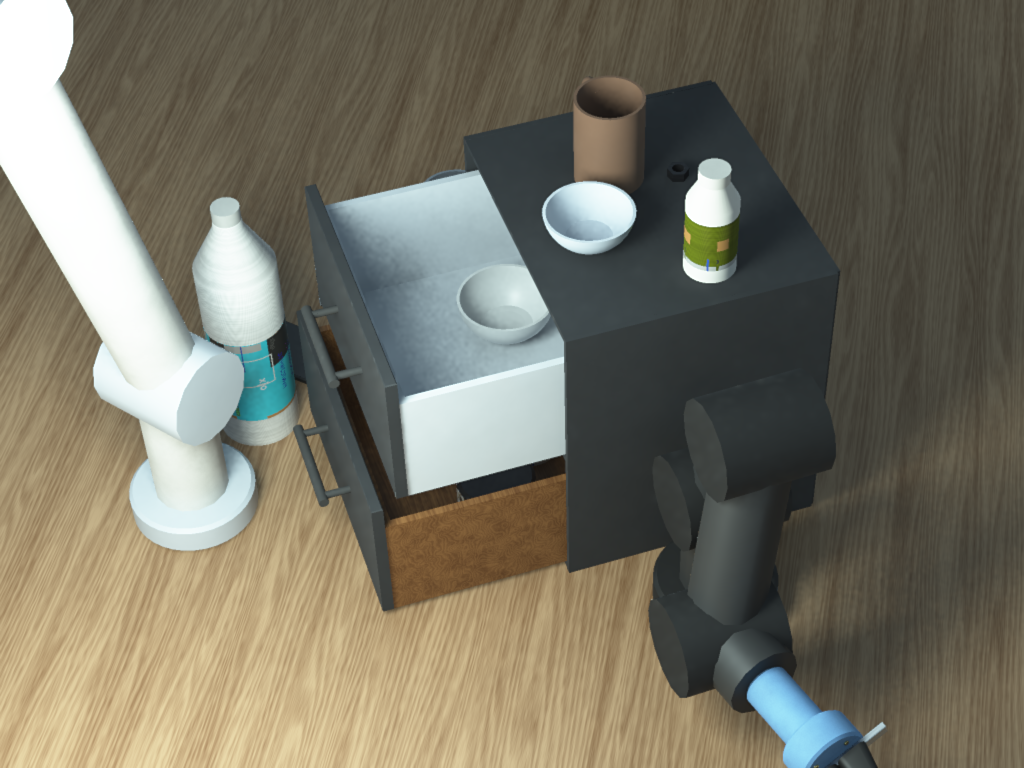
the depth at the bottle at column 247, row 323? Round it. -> The bottle at column 247, row 323 sits about 7 feet away.
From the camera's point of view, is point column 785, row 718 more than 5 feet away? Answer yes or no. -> yes
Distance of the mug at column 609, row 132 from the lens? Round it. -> Approximately 6 feet.
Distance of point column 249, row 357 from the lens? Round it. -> About 7 feet.
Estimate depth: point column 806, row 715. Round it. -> Roughly 6 feet.
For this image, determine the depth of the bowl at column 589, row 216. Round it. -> The camera is 7 feet from the bowl at column 589, row 216.
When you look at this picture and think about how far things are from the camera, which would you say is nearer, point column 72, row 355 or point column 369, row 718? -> The closer one is point column 369, row 718.
